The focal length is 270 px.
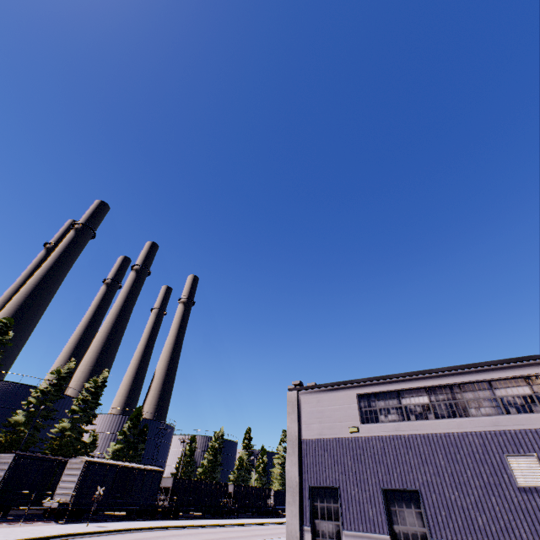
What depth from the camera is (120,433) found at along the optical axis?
45.9 metres

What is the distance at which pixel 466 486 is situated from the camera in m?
10.6

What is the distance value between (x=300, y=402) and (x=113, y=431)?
50.2m

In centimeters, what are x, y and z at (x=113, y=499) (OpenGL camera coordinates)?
(-1862, -2726, -3212)

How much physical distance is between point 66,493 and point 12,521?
12.3 feet

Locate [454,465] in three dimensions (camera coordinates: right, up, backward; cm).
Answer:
(762, -807, -1116)

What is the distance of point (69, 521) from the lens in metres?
25.3

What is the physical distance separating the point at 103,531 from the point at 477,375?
30104 mm

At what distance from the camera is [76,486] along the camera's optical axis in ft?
88.7

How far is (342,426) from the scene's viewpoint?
1416 centimetres

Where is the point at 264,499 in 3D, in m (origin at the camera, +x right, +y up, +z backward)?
(-1.02, -42.68, -50.12)

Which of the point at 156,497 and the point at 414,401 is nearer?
the point at 414,401

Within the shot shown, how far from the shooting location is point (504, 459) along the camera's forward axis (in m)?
10.5

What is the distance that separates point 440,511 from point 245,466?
78.1 metres

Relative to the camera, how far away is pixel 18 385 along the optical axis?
1473 inches

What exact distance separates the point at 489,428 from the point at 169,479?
1591 inches

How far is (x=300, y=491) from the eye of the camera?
530 inches

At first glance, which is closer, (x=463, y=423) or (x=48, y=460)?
(x=463, y=423)

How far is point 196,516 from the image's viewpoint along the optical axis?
40000 millimetres

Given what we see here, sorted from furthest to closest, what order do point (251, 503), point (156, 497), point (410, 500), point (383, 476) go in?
point (251, 503) → point (156, 497) → point (383, 476) → point (410, 500)

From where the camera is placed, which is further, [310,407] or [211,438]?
[211,438]

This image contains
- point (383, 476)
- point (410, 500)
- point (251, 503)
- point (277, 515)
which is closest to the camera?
point (410, 500)

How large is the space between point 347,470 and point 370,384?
419 cm
